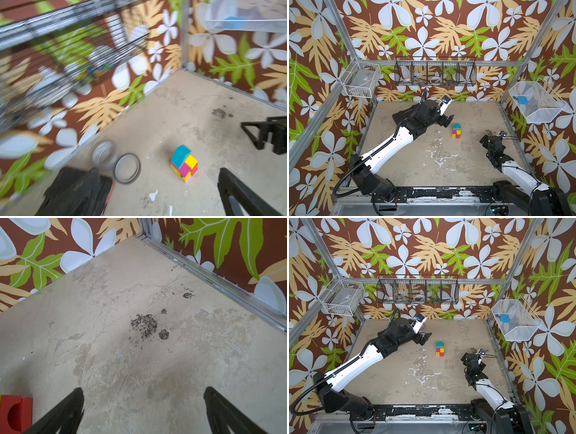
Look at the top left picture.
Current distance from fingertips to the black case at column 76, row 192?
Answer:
Distance from the claw tips to the black case at column 76, row 192 is estimated at 5.3 centimetres.
